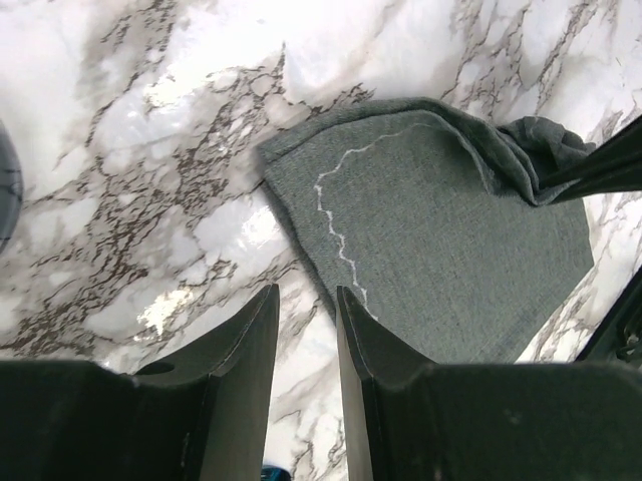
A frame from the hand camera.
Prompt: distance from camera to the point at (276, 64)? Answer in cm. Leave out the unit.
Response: 19.0

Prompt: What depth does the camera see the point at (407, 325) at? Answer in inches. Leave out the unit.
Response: 10.5

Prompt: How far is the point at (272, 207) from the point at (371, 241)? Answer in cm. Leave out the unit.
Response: 6.8

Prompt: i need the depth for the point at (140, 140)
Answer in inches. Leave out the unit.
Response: 6.5

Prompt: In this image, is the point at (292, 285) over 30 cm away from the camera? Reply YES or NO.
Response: NO

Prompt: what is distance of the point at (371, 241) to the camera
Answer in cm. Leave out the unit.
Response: 23.9

